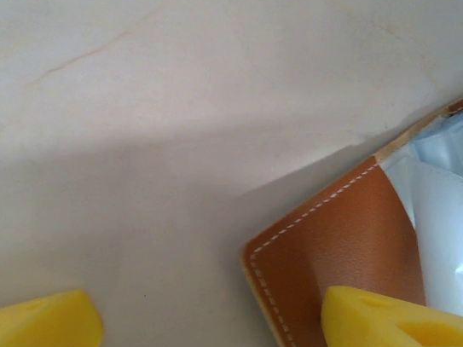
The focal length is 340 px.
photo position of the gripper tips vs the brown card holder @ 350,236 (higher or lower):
lower
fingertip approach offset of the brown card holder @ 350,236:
0.7 in
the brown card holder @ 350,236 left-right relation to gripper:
right
